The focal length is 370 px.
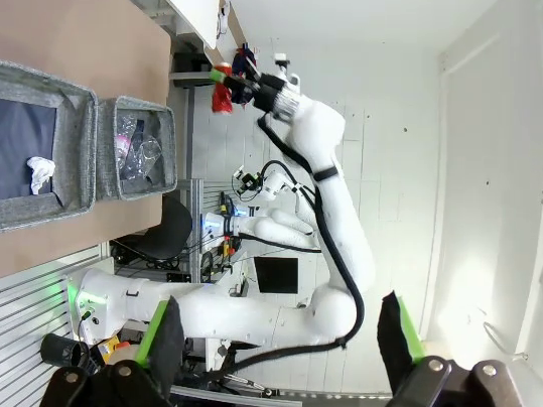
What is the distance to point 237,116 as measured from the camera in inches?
151.59

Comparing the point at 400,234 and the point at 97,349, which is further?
the point at 400,234

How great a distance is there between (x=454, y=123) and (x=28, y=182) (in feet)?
11.31

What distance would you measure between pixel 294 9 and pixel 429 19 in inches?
45.08

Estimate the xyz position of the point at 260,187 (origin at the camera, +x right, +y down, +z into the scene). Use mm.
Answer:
(-59, -85, 1980)

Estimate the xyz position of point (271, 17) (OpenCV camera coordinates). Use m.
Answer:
(0.010, -1.678, 3.012)

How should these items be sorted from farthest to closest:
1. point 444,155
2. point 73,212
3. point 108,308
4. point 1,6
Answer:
point 444,155, point 108,308, point 73,212, point 1,6

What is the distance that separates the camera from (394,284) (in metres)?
3.63

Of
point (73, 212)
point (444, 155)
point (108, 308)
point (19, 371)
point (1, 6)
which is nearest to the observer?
point (1, 6)

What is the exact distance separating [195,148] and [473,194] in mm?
2846

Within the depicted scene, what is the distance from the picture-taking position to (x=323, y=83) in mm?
3579

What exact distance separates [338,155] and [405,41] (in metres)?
1.34

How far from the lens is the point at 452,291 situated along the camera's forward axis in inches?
117.62

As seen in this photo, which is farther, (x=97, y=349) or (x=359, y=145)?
(x=359, y=145)

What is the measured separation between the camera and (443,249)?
3.35m

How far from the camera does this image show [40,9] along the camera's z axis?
0.48 meters

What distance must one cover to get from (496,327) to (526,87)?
157.3 centimetres

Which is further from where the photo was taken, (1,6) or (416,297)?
(416,297)

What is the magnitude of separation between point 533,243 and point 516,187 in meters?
0.40

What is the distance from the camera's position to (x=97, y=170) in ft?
2.26

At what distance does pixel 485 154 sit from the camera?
246.8 cm

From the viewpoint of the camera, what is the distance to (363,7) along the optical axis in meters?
2.60

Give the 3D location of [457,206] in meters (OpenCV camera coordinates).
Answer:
(1.696, 0.017, 3.033)
